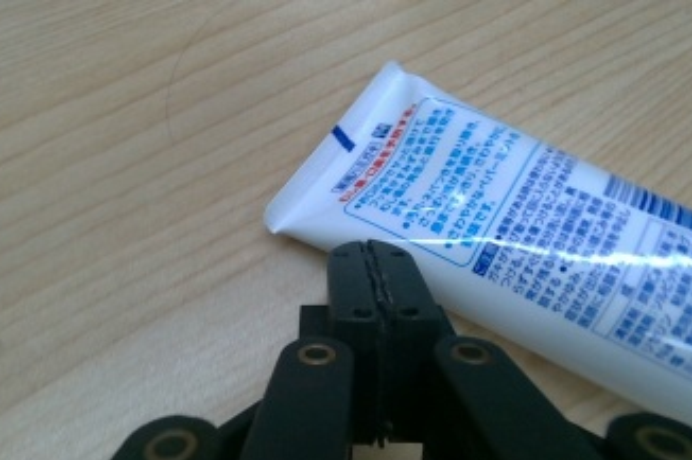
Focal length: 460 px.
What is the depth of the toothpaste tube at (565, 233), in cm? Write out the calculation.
Actual size: about 4.9 cm
Edge pixels: (514, 340), (597, 168)
Apparent size = sqrt((597 - 514)^2 + (340 - 168)^2) = 191 px
Depth = focal length * actual size / apparent size = 460 * 4.9 / 191 = 11.8 cm
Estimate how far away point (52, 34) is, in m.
0.15
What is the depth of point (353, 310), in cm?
7.8
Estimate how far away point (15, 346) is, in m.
0.11
